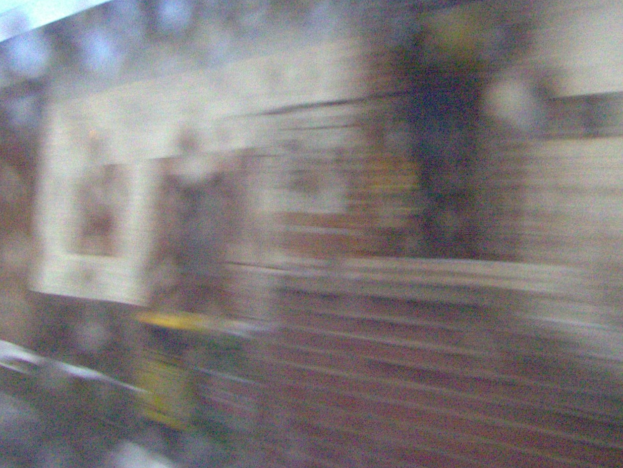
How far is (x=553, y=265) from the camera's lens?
3122 mm

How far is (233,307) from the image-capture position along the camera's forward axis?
4.11 meters

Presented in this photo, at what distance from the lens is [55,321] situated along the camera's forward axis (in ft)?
17.7

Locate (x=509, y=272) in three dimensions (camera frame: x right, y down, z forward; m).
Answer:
(1.24, 0.24, 3.18)

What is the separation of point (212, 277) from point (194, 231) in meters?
0.56

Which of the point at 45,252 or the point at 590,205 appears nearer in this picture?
the point at 590,205

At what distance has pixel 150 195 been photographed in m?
4.86

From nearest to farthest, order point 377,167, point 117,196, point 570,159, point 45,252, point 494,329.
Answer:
point 494,329 < point 570,159 < point 377,167 < point 117,196 < point 45,252

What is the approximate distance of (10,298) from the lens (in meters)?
5.97

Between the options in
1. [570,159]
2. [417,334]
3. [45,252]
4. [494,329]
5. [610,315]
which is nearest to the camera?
[494,329]

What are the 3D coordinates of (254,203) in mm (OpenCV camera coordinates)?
(-496, -248, 4219)

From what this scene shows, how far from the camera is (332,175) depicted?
2.85 meters

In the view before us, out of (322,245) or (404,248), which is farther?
(404,248)

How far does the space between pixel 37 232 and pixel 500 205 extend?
523 centimetres

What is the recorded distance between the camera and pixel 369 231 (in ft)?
12.0

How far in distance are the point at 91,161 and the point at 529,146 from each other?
14.2 feet

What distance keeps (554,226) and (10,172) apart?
626 centimetres

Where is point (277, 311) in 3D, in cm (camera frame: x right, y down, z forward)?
(-18, 39, 253)

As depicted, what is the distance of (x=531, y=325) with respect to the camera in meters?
2.11

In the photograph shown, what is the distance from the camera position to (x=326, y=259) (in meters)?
2.53

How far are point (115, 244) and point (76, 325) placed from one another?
3.43 feet

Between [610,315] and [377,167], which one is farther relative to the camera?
[377,167]

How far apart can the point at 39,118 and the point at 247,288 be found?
382 cm
